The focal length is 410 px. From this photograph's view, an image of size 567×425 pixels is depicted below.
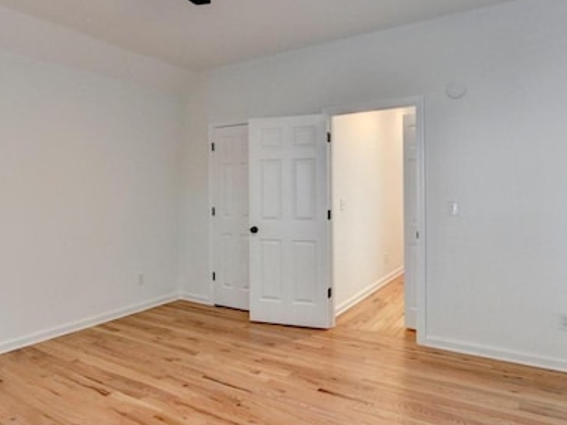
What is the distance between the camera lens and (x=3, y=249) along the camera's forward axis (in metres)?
3.41

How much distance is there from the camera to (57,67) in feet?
12.1

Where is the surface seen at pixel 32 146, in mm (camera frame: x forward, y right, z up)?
(3554, -2316, 606)

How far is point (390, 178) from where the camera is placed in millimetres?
5890

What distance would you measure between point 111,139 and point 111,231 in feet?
3.29

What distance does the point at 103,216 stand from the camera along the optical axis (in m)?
4.24

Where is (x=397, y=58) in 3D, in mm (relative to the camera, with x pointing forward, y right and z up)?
(3706, 1016, 1400)

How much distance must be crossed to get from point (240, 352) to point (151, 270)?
182cm

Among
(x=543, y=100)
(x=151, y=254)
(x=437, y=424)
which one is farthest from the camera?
(x=151, y=254)

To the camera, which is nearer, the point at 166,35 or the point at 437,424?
the point at 437,424

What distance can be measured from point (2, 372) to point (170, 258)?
7.35 feet

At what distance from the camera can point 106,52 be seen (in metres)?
3.85

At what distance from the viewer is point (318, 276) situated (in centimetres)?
416

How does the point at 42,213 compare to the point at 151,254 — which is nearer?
the point at 42,213

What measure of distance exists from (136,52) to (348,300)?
355 cm

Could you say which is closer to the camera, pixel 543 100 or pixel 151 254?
pixel 543 100

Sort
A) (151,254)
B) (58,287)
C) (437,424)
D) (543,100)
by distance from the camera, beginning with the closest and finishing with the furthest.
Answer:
1. (437,424)
2. (543,100)
3. (58,287)
4. (151,254)

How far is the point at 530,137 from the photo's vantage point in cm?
327

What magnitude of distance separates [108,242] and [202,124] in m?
1.78

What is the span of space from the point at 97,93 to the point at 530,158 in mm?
4013

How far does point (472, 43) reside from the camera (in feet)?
11.2

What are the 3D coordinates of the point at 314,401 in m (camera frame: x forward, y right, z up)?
(2.76, 0.18, -1.21)

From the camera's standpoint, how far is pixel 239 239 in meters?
4.80
